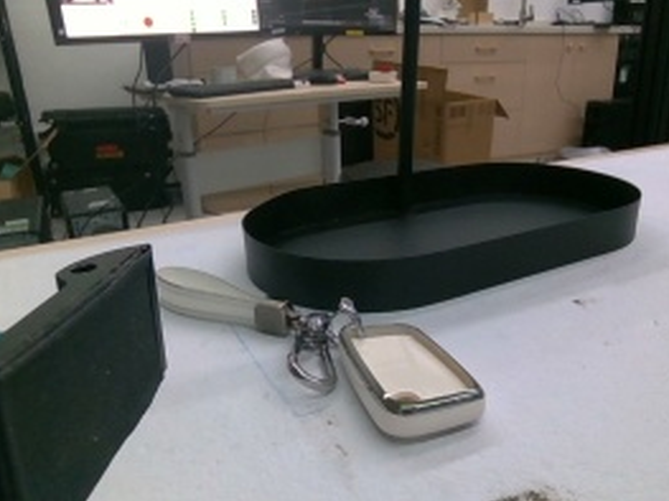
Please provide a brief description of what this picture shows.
A pale key fob with a strap and metal clasp lies on a white surface in front of a black oval tray, with a desk, monitors, cabinets and a cardboard box in the background.
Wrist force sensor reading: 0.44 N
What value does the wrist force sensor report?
The wrist force sensor reports 0.44 N.
Distance of the key fob at x=413, y=380 from the lens? Report lengths in centimetres. Roughly is fine.
21 centimeters.
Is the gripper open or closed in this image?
Unclear from this view
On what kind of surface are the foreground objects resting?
A white, slightly marked tabletop
